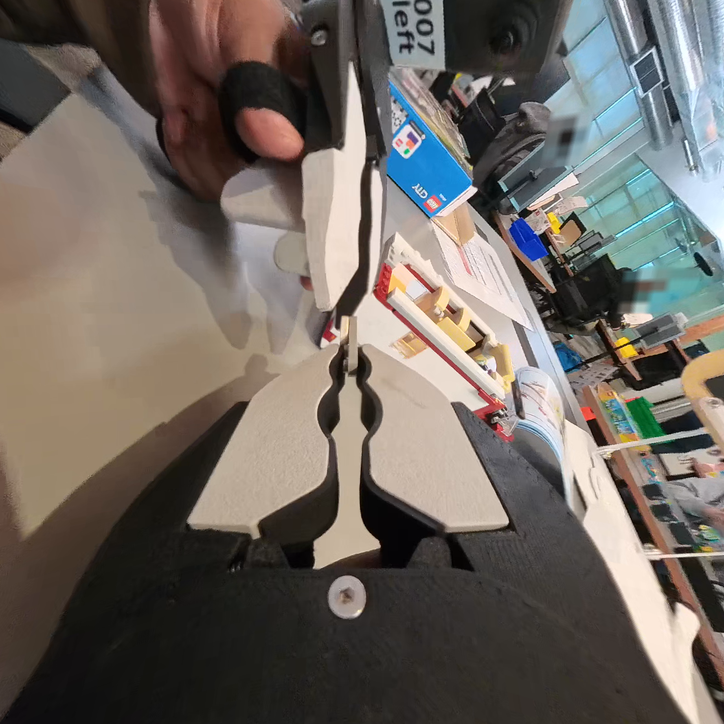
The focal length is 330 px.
Question: Pixel (450, 365) vs pixel (710, 674): is the first one nearer the camera?
(A) Yes
(B) No
Answer: A

Question: Please report the distance between the lens and pixel (503, 377).
(A) 0.163 m
(B) 0.229 m
Answer: B

Question: What is the distance between the camera and pixel (377, 428)?
(A) 0.051 m
(B) 0.086 m
Answer: B

Question: How far is pixel (373, 148) from where the picture was taken?
(A) 0.173 m
(B) 0.523 m
(C) 0.300 m
(D) 0.099 m
Answer: A

Question: How far is pixel (646, 487) from me, looking through this camera?
(A) 1.358 m
(B) 0.834 m
Answer: A

Question: Looking at this photo, what's the depth of pixel (204, 534)?
(A) 0.029 m
(B) 0.061 m
(C) 0.127 m
Answer: B

